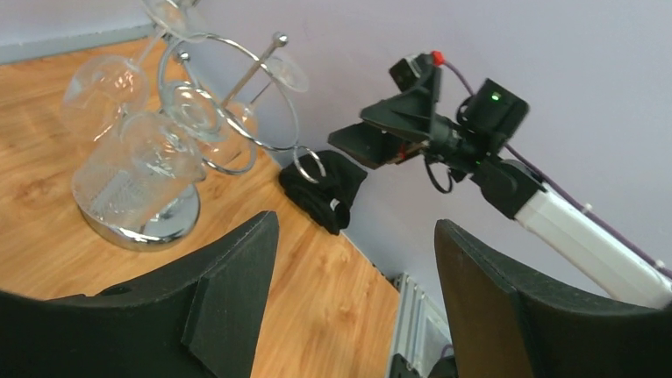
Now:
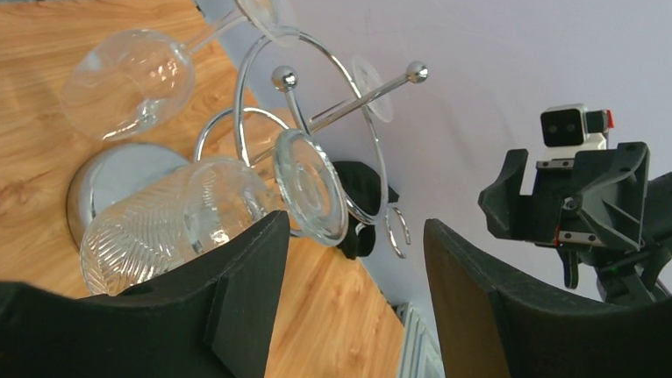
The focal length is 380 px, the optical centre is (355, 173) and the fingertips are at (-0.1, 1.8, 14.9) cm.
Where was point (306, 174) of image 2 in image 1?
[192, 107]
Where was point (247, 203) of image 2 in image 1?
[165, 134]
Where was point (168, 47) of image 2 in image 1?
[123, 63]
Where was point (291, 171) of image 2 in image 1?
[180, 104]
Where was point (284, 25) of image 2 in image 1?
[195, 31]
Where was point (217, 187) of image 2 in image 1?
[144, 127]
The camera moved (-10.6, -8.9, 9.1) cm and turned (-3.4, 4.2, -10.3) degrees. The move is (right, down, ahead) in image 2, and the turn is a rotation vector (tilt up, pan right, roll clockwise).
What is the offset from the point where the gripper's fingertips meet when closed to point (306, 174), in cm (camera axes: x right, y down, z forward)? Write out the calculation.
In image 1: (192, 107)
Lens distortion: small
With the camera's turn undone = (192, 107) rotated by (3.4, -4.2, 10.3) degrees = (173, 49)
Disparity in x = 173 - 306 = -133 px
Pixels from centre = 173 - 355 = -182 px
Depth = (focal length * move right - pixels from centre * move ahead) / disparity = (380 * (-10.6) - (-182) * 9.1) / (-133) = (-4028 - (-1656.2)) / (-133) = -2371.8 / (-133) = 17.8 cm
Right of the camera = (x - centre x) * depth / focal length = (306 - 355) * 17.8 / 380 = -2.3 cm
Down from the camera = (y - centre y) * depth / focal length = (174 - 173) * 17.8 / 380 = 0.0 cm
Offset = (right, down, depth) - fingertips = (-2.3, 0.0, 17.8) - (-0.1, 1.8, 14.9) = (-2.2, -1.8, 2.9) cm
Between the fingers? no
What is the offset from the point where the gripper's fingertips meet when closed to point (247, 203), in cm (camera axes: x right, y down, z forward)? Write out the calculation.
In image 1: (165, 134)
Lens distortion: small
With the camera's turn undone = (165, 134) rotated by (3.4, -4.2, 10.3) degrees = (139, 71)
Disparity in y = 71 - 203 = -132 px
Pixels from centre = 71 - 173 = -102 px
Depth = (focal length * move down - pixels from centre * move ahead) / disparity = (380 * (-8.9) - (-102) * 9.1) / (-132) = (-3382 - (-928.2)) / (-132) = -2453.8 / (-132) = 18.6 cm
Right of the camera = (x - centre x) * depth / focal length = (247 - 355) * 18.6 / 380 = -5.3 cm
Down from the camera = (y - centre y) * depth / focal length = (203 - 173) * 18.6 / 380 = 1.5 cm
Offset = (right, down, depth) - fingertips = (-5.3, 1.5, 18.6) - (-0.1, 1.8, 14.9) = (-5.2, -0.3, 3.7) cm
Between the fingers? no
